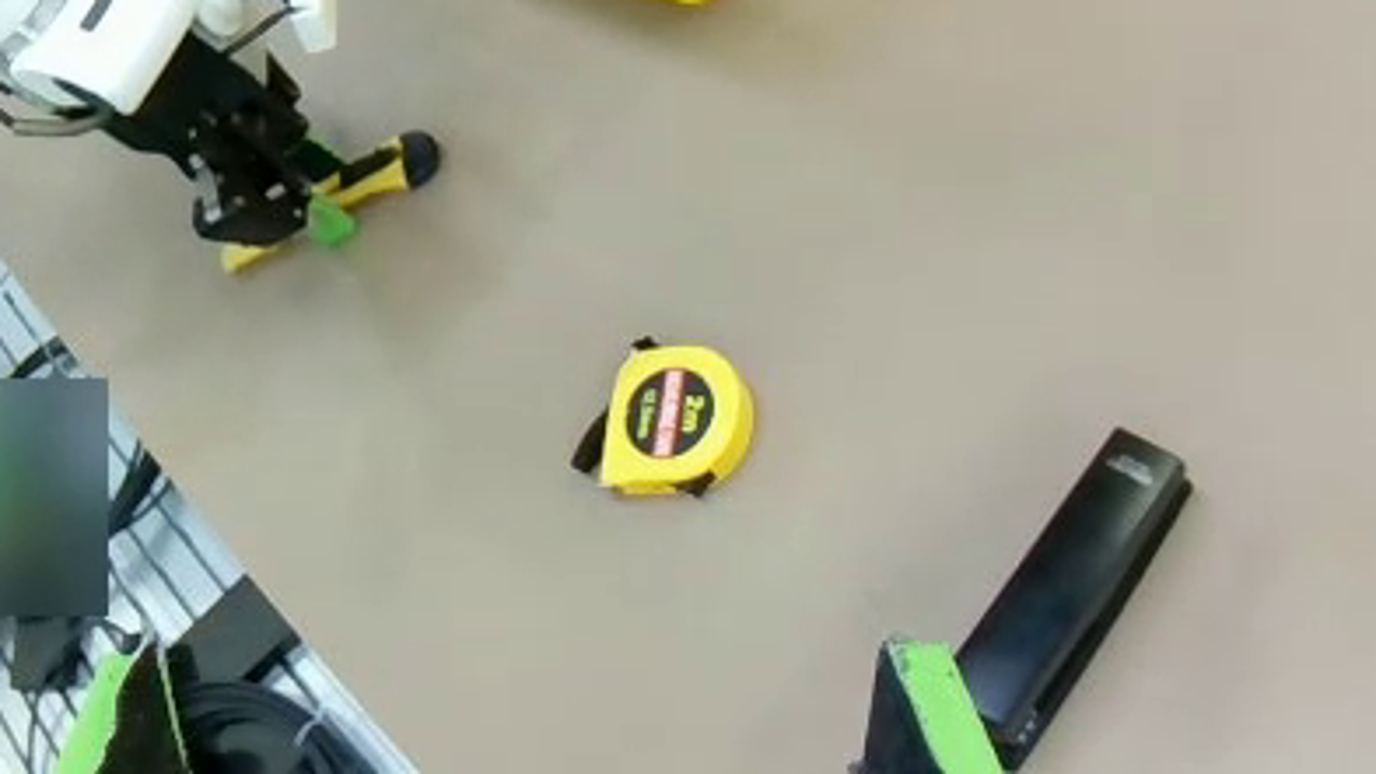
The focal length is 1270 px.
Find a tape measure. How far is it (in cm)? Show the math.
Position in the image: (673, 432)
Endpoints: (640, 492), (713, 353)
Span in pixels = sqrt((713 - 640)^2 + (492 - 353)^2) = 157 px
True span: about 6.3 cm
Depth = focal length * true span / span in pixels = 1270 * 6.3 / 157 = 51.0 cm
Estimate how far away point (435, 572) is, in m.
0.552
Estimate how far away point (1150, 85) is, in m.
0.475
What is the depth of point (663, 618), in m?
0.488
